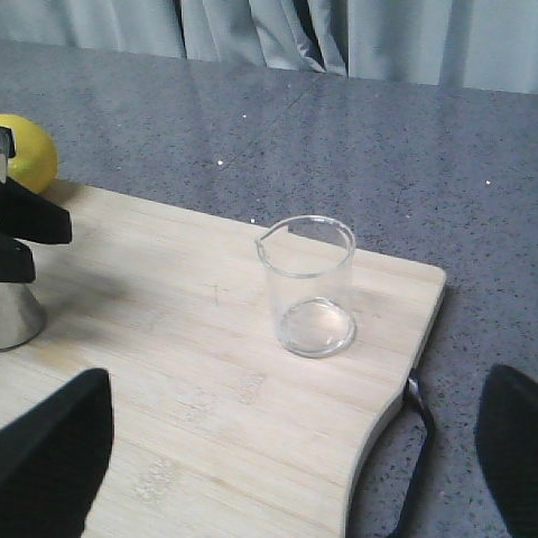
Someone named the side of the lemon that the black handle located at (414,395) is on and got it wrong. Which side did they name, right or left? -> left
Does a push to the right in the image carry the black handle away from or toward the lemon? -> away from
